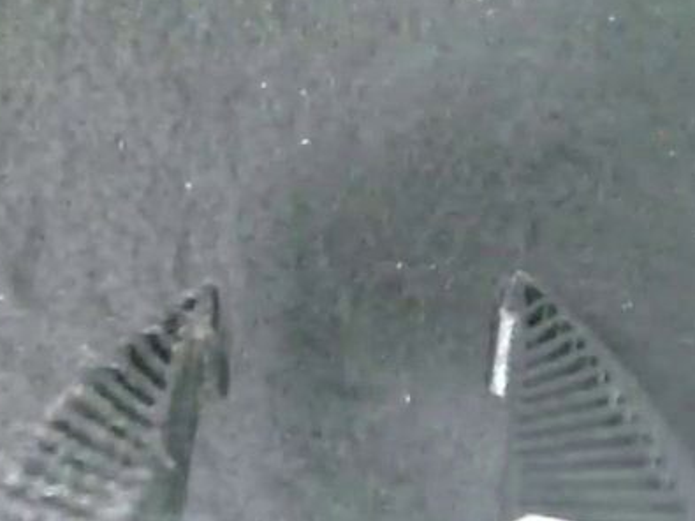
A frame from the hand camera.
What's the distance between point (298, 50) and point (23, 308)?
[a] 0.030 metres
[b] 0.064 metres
b

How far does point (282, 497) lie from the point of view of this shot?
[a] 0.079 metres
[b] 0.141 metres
b

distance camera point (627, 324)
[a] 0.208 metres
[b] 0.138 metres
b

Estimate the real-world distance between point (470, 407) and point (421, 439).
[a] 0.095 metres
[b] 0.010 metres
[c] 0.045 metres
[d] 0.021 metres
b

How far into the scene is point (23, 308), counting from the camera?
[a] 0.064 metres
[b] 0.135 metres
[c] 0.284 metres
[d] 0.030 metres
b

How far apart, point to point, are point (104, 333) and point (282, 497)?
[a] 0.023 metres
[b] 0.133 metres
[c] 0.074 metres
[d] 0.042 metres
d

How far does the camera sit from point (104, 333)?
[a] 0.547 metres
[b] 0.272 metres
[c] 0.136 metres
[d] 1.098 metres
c

